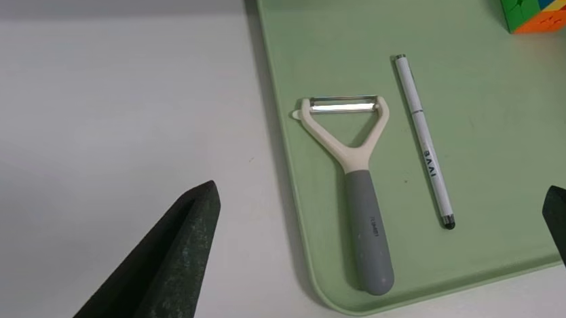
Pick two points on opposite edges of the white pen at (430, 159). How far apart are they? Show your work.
Actual size: about 14.0 cm
Endpoints: (399, 55), (451, 229)
Apparent size = sqrt((451 - 399)^2 + (229 - 55)^2) = 182 px
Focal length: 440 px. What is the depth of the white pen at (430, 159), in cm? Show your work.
Depth = focal length * actual size / apparent size = 440 * 14.0 / 182 = 33.8 cm
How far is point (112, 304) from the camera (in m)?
0.080
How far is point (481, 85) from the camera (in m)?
0.365
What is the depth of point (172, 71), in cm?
29.3
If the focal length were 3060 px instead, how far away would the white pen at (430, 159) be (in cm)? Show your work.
Depth = focal length * actual size / apparent size = 3060 * 14.0 / 182 = 235.4 cm
